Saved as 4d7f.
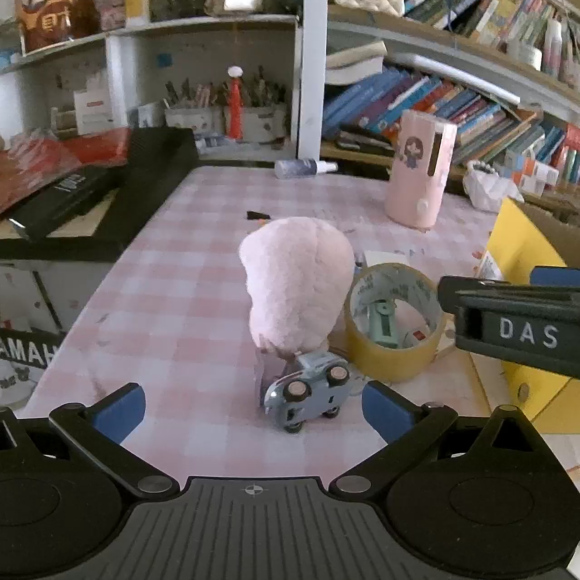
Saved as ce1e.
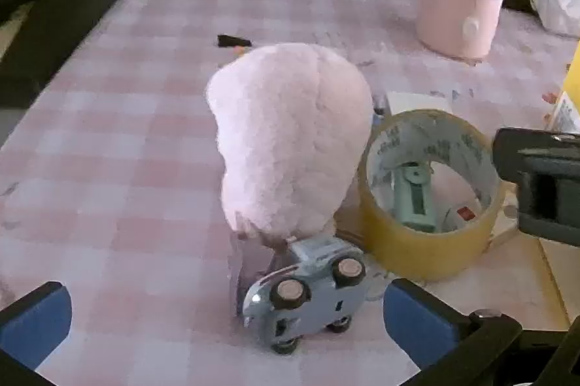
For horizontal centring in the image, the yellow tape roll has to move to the left.
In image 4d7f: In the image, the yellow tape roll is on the right.
